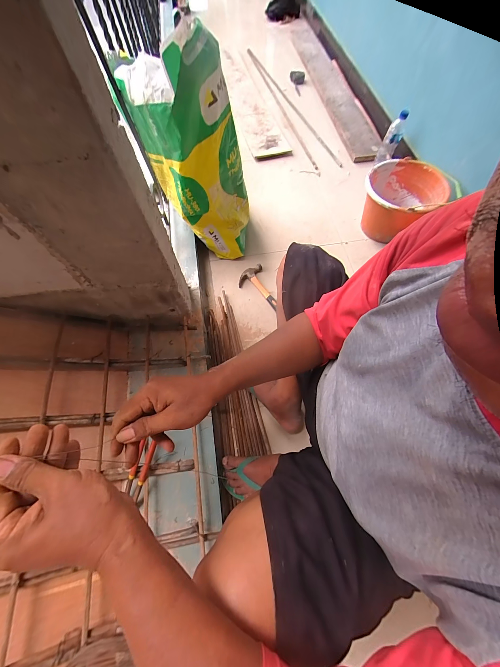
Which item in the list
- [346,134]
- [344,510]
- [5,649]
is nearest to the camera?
[344,510]

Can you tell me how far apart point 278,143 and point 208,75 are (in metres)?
0.79

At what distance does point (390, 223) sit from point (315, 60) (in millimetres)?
1248

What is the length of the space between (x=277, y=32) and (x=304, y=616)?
257.6 cm

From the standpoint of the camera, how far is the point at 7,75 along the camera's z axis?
0.25 m

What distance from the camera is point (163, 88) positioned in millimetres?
512

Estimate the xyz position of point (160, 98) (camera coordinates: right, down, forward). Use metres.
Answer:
(-0.194, -0.509, 0.528)

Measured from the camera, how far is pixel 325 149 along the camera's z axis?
1.21m

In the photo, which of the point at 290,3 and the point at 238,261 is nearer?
the point at 238,261

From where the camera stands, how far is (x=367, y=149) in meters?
1.17

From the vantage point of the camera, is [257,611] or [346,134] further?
[346,134]

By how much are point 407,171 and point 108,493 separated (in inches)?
49.66

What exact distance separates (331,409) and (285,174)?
47.18 inches

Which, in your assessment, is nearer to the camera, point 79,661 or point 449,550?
point 449,550

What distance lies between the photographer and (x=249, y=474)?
24.87 inches

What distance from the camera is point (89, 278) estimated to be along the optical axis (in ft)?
1.84

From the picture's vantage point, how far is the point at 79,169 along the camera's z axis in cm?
34.3

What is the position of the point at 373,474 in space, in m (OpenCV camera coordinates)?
(0.125, 0.143, 0.246)

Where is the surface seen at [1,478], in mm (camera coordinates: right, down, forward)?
(-219, 128, 214)

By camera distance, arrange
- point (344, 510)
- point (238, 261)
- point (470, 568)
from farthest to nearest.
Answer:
point (238, 261) > point (344, 510) > point (470, 568)

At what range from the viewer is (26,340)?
627mm

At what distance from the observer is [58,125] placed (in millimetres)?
294

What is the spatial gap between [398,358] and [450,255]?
0.10 metres
